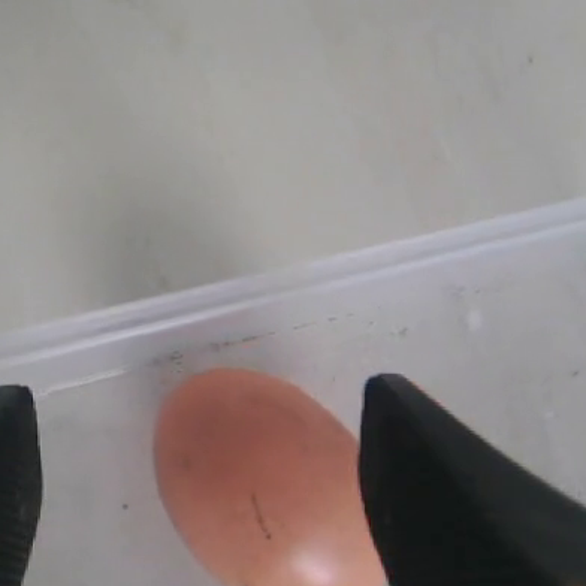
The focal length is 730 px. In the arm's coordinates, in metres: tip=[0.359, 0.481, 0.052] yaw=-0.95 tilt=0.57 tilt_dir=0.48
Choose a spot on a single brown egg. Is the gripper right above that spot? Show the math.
Single brown egg: pixel (263, 489)
Going straight down, the gripper lands at: (176, 424)
Gap right in the image ≈ 0.016 m
Gap up in the image ≈ -0.012 m
Image right, in the arm's axes = (cos(yaw), sin(yaw)) = (cos(-0.95), sin(-0.95)) = (0.582, -0.813)
Image up, in the arm's axes = (-sin(yaw), cos(yaw)) = (0.813, 0.582)
Move = gap right × image right + gap up × image up = 0.016 × (0.582, -0.813) + (-0.012) × (0.813, 0.582) = (0.000, -0.020) m
Target = tip + move = (0.359, 0.481) + (0.000, -0.020) = (0.359, 0.461) m
Length of the move = √(0.000² + (-0.020)²) = 0.02000 m
Lined up (within 0.02 m)? 0.02000 ≥ 0.02, so no
